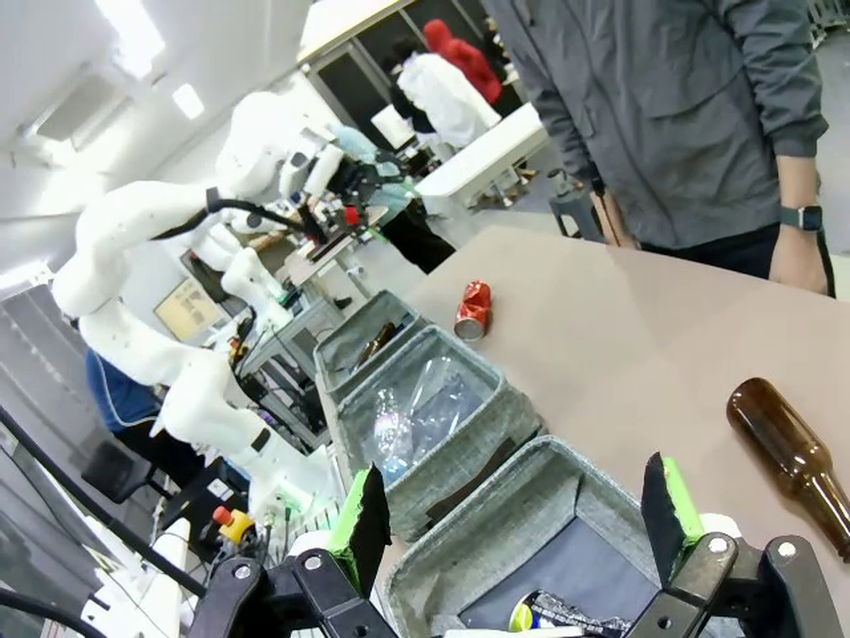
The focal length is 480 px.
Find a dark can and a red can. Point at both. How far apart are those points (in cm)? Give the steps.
Dark can: pixel (557, 617), depth ≈ 31.9 cm
Red can: pixel (473, 309), depth ≈ 81.3 cm
Gap in the image plane ≈ 26.0 cm
Depth gap = 81.3 - 31.9 = 49.4 cm
Total distance = √(gap in the image plane² + depth gap²) = √(26.0² + 49.4²) = 55.8 cm
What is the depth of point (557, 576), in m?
0.389
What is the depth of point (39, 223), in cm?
315.1
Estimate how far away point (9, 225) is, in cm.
268.3
